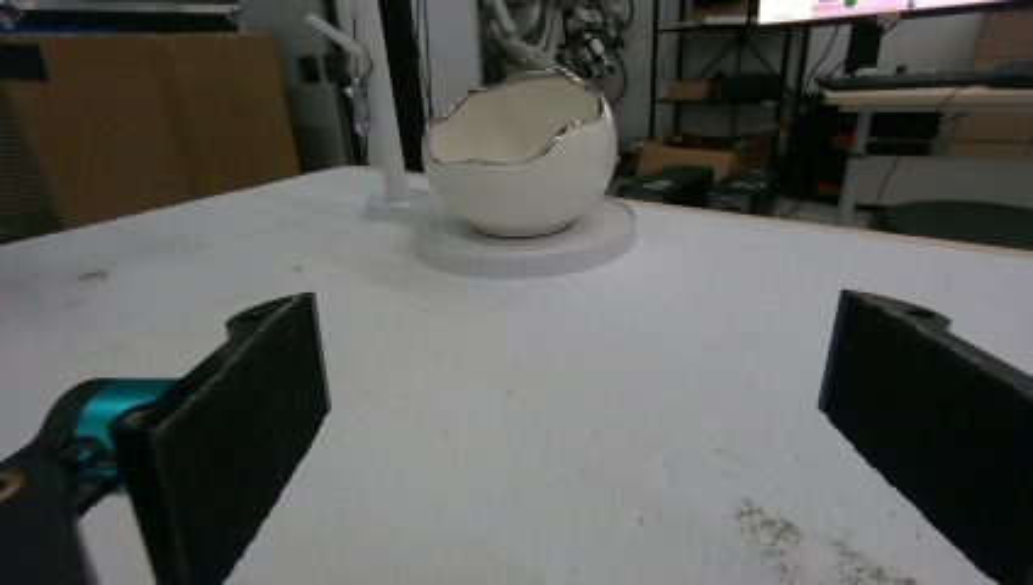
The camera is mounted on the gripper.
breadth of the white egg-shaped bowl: 12.3 centimeters
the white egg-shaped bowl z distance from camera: 40.5 centimeters
